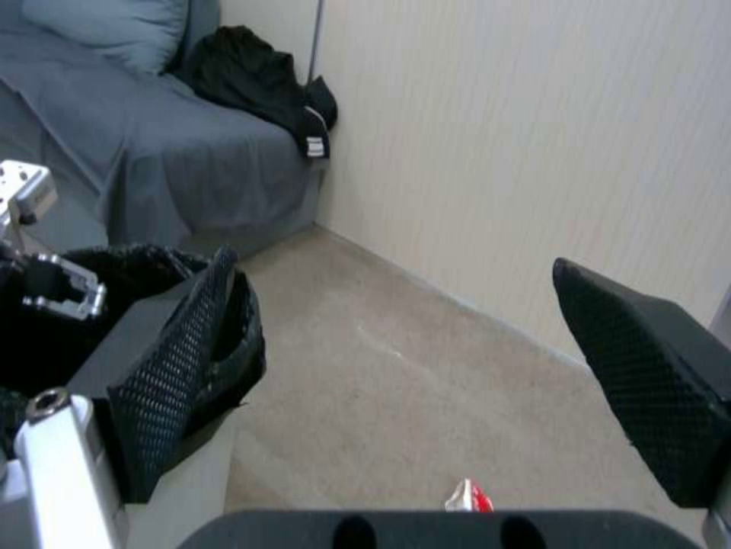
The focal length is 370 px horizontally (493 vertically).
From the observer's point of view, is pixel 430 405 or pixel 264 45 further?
pixel 264 45

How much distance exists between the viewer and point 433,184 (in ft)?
4.00

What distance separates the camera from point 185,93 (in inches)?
43.05

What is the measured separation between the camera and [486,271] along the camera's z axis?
1.20 m

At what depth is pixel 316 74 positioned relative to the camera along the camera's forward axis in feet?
4.26

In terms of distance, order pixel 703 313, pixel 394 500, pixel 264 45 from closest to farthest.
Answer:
1. pixel 394 500
2. pixel 703 313
3. pixel 264 45

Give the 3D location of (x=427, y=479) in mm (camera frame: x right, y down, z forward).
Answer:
(106, 266, 658)

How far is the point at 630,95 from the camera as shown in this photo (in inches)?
37.92

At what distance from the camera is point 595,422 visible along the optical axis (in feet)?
3.05

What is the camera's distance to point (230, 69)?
118.9 cm

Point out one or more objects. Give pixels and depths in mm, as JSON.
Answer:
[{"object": "wrapper", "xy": [468, 494], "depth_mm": 572}, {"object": "bin", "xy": [190, 487], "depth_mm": 358}]

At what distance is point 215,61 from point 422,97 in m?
0.68

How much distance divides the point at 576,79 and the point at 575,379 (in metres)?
0.63

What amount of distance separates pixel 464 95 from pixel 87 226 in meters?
1.01

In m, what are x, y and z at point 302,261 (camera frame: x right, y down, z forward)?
(-0.206, -0.038, 1.187)

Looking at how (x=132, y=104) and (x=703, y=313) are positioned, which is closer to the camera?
(x=132, y=104)

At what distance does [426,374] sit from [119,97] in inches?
33.17

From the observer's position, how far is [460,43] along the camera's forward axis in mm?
1103
